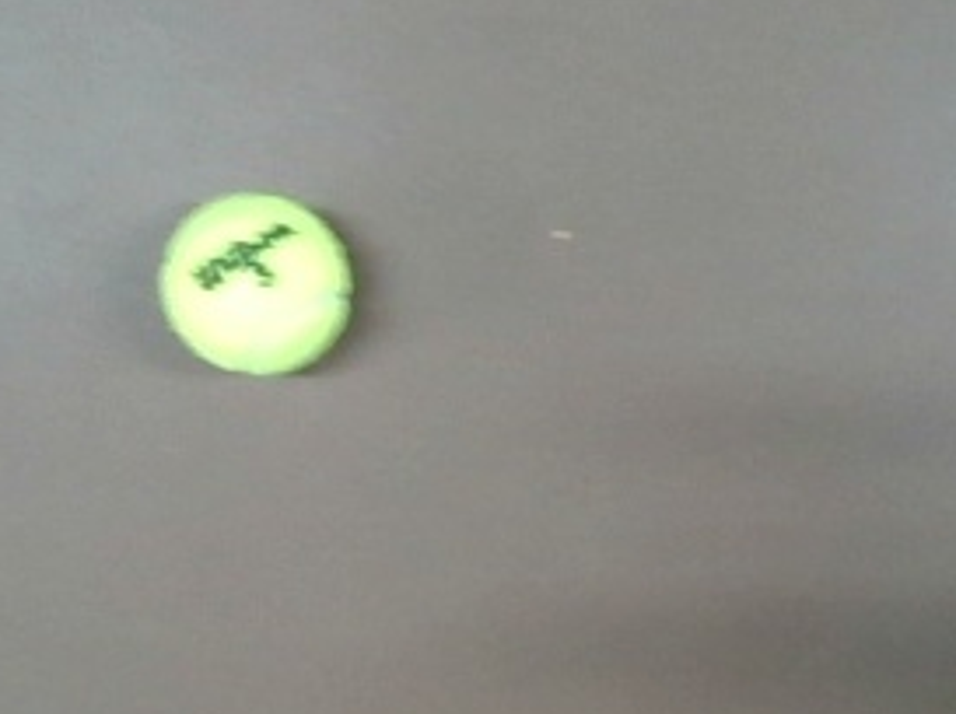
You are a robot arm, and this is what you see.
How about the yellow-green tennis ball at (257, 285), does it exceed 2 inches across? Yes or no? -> yes
